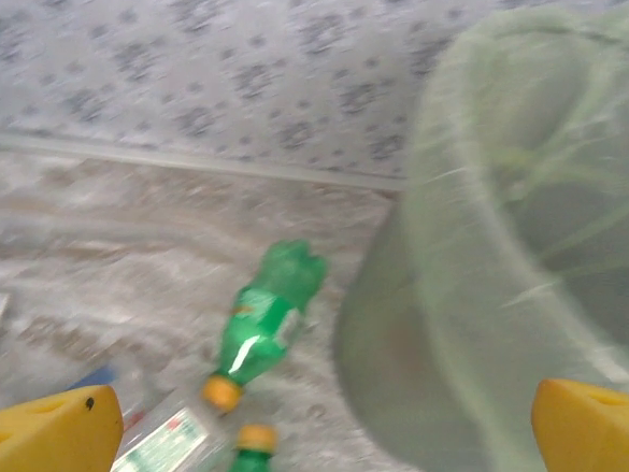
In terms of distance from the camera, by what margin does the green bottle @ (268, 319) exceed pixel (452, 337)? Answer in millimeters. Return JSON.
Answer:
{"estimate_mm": 169}
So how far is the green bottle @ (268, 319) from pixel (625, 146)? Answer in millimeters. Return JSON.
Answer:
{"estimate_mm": 304}
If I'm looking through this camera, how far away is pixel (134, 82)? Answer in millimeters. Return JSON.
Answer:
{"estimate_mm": 436}
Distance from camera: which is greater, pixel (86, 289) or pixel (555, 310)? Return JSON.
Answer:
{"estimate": "pixel (86, 289)"}
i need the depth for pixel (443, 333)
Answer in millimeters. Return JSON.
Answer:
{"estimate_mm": 184}
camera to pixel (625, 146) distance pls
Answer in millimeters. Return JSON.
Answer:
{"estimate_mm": 306}
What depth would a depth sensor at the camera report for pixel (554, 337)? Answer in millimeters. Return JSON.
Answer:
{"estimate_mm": 130}
